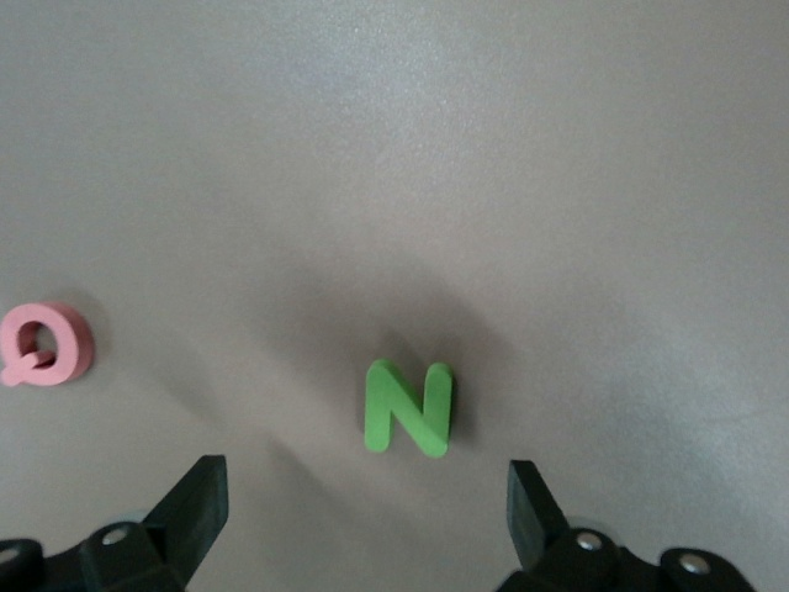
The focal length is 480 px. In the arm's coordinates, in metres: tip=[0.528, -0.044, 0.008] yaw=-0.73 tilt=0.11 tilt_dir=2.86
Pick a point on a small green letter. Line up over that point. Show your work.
Small green letter: pixel (392, 397)
Spot straight below the gripper: (374, 462)
Gap right in the image ≈ 0.009 m
Gap up in the image ≈ 0.028 m
Image right, in the arm's axes = (cos(yaw), sin(yaw)) = (cos(-0.73), sin(-0.73)) = (0.745, -0.667)
Image up, in the arm's axes = (-sin(yaw), cos(yaw)) = (0.667, 0.745)
Move = gap right * image right + gap up * image up = 0.009 * (0.745, -0.667) + 0.028 * (0.667, 0.745) = (0.025, 0.015) m
Target = tip + move = (0.528, -0.044) + (0.025, 0.015) = (0.553, -0.029) m
Length of the move = sqrt(0.025^2 + 0.015^2) = 0.029 m
Lined up before moving (within 0.02 m)? 0.029 >= 0.02, so no
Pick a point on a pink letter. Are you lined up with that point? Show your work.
Pink letter: pixel (44, 369)
Spot straight below the gripper: (374, 462)
Gap right in the image ≈ -0.125 m
Gap up in the image ≈ 0.037 m
Image right, in the arm's axes = (cos(yaw), sin(yaw)) = (cos(-0.73), sin(-0.73)) = (0.745, -0.667)
Image up, in the arm's axes = (-sin(yaw), cos(yaw)) = (0.667, 0.745)
Move = gap right * image right + gap up * image up = -0.125 * (0.745, -0.667) + 0.037 * (0.667, 0.745) = (-0.068, 0.111) m
Target = tip + move = (0.528, -0.044) + (-0.068, 0.111) = (0.460, 0.067) m
Length of the move = sqrt((-0.068)^2 + 0.111^2) = 0.130 m
Lined up (within 0.02 m)? 0.130 >= 0.02, so no
